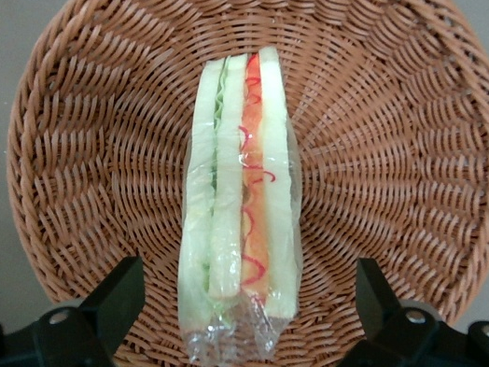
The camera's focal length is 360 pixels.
Which half of the picture (left or right) would you mask so that the basket weave @ (398, 105) disappears?
A: right
B: left
A
Told to pick the object farther right in the photo, which should the robot choose: the basket weave @ (398, 105) or the sandwich @ (240, 198)?
A: the basket weave
B: the sandwich
A
Which would a lidar pulse from the camera bounce back from sooner: the basket weave @ (398, 105) or the sandwich @ (240, 198)?
A: the sandwich
B: the basket weave
A
Is it correct to say that the basket weave @ (398, 105) sits farther from the camera than the sandwich @ (240, 198)?
A: no
B: yes
B
Working up from the photo's lower edge, would the sandwich @ (240, 198) be met sooner than the basket weave @ (398, 105)?
A: no
B: yes
B
